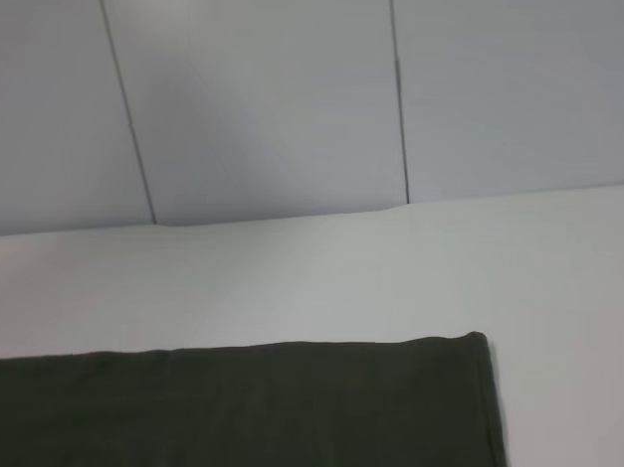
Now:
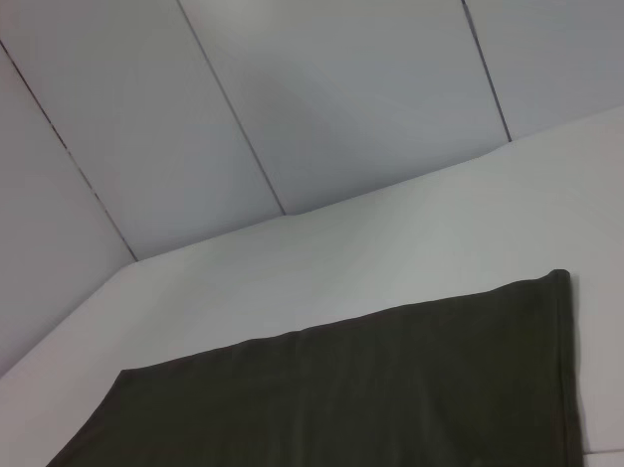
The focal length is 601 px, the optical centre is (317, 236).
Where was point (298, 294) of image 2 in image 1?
[169, 310]
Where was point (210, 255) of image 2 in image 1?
[57, 249]
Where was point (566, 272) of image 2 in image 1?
[483, 336]
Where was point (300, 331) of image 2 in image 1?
[170, 351]
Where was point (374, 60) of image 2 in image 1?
[299, 86]
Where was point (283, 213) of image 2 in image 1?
[154, 221]
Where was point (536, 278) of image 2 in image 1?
[452, 337]
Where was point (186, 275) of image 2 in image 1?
[22, 266]
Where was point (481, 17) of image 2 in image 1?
[413, 74]
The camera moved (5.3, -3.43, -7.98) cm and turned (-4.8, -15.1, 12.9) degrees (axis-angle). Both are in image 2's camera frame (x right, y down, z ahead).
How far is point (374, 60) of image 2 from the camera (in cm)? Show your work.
In image 1: (299, 86)
Lens distortion: small
Corrected for the turn = (299, 86) rotated by (4.8, 15.1, -12.9) degrees = (419, 18)
Shift in x = 419 - 374 = 45 px
Pixels from centre = 419 - 317 = 102 px
Depth = (focal length * move right - pixels from centre * move ahead) / shift = (601 * 5.3 - 102 * (-7.98)) / 45 = (3185.3 - (-813.96)) / 45 = 3999.26 / 45 = 88.9 cm
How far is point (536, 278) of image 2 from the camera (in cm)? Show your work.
In image 1: (452, 337)
Lens distortion: small
Corrected for the turn = (452, 337) rotated by (4.8, 15.1, -12.9) degrees = (646, 239)
Shift in x = 646 - 536 = 110 px
Pixels from centre = 646 - 317 = 329 px
Depth = (focal length * move right - pixels from centre * move ahead) / shift = (601 * 5.3 - 329 * (-7.98)) / 110 = (3185.3 - (-2625.42)) / 110 = 5810.72 / 110 = 52.8 cm
